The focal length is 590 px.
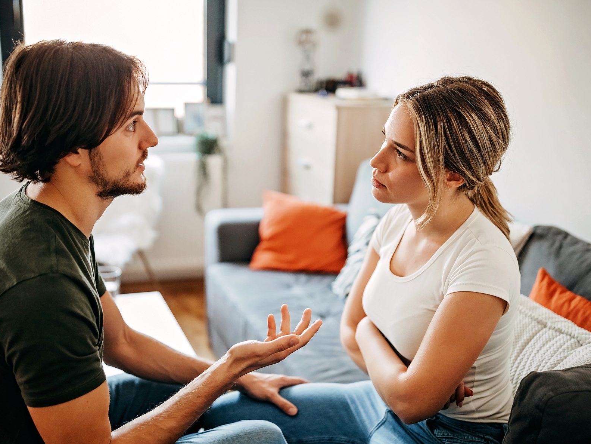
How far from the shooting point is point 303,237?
8.69ft

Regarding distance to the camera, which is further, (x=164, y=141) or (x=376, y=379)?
(x=164, y=141)

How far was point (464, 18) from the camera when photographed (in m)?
2.56

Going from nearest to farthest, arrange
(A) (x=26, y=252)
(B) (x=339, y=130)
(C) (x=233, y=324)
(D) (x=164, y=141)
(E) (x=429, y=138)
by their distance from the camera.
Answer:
(A) (x=26, y=252) < (E) (x=429, y=138) < (C) (x=233, y=324) < (B) (x=339, y=130) < (D) (x=164, y=141)

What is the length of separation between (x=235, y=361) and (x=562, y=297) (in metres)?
0.92

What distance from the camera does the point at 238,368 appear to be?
1.12m

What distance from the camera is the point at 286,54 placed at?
11.6ft

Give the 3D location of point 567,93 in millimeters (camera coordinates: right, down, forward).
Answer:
(905, -426, 2021)

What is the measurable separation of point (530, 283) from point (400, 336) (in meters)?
0.68

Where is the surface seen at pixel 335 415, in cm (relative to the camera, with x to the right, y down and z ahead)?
(9, 44, 135)

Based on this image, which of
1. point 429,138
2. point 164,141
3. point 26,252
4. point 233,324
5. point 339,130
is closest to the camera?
point 26,252

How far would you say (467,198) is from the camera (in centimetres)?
125

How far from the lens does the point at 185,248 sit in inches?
140

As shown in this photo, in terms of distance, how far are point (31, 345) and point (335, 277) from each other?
184cm

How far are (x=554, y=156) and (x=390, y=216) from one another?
0.91 metres

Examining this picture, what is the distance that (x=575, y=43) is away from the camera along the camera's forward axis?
1.98 m

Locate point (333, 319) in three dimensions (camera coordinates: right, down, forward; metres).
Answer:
(0.14, 0.36, 2.18)

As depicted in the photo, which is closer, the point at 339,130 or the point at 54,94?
the point at 54,94

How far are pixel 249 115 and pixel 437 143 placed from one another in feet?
8.22

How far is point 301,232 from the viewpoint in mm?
2648

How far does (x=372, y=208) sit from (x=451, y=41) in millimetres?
844

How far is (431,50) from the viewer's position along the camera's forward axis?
2.81 metres
